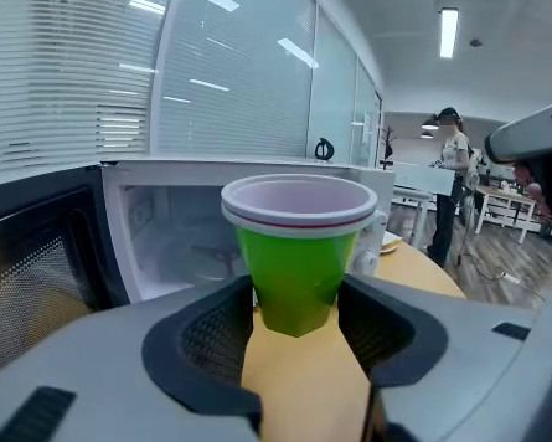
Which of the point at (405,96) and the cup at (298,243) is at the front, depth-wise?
the cup at (298,243)
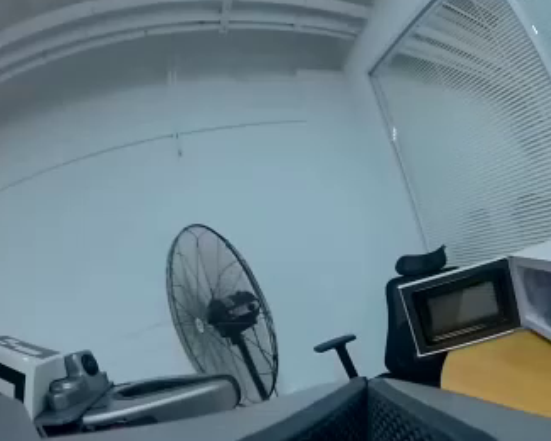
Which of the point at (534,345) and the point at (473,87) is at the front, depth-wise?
the point at (534,345)
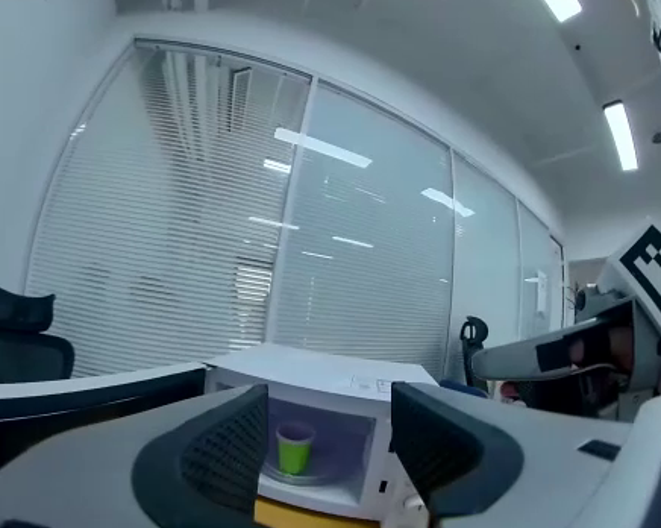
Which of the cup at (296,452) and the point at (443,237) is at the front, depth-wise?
the cup at (296,452)
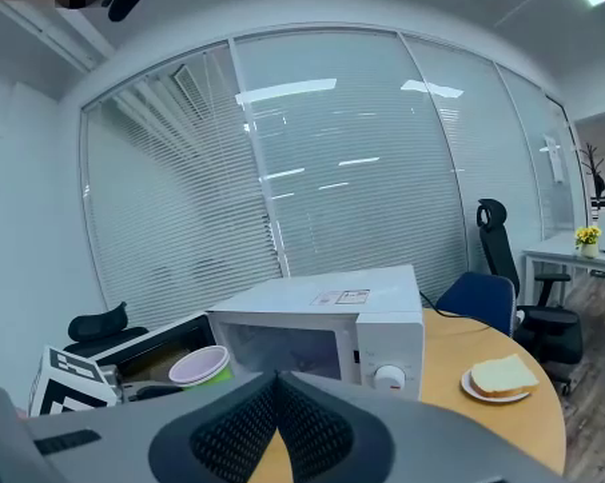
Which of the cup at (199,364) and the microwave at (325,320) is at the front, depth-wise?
the cup
